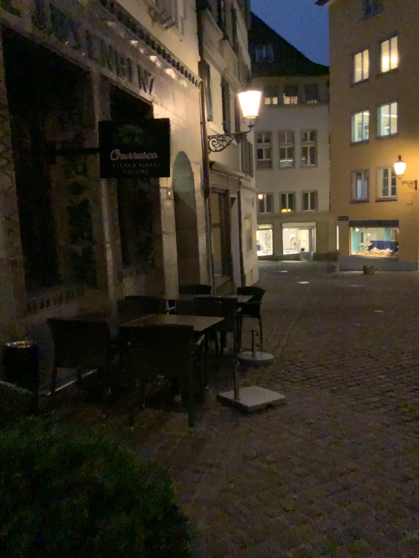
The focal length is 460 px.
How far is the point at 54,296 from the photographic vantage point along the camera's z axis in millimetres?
4727

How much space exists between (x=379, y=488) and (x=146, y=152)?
3738 mm

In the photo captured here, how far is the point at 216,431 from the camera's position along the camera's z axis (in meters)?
3.33

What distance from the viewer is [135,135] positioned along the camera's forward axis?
191 inches

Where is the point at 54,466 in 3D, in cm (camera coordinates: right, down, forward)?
(-35, 44, 105)

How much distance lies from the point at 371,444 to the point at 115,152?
3656 millimetres

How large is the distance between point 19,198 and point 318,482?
3.07 metres

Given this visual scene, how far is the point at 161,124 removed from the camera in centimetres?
493

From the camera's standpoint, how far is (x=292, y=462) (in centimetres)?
280

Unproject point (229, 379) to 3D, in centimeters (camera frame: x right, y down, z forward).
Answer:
(21, 108, 468)

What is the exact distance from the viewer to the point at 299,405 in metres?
3.79

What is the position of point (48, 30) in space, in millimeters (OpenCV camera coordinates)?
(-1491, -2253, 4270)

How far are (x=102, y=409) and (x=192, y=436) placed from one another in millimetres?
906

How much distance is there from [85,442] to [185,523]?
475mm

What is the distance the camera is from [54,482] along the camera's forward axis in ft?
3.14

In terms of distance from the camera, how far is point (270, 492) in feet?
8.03

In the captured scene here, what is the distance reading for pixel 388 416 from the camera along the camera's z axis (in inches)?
135
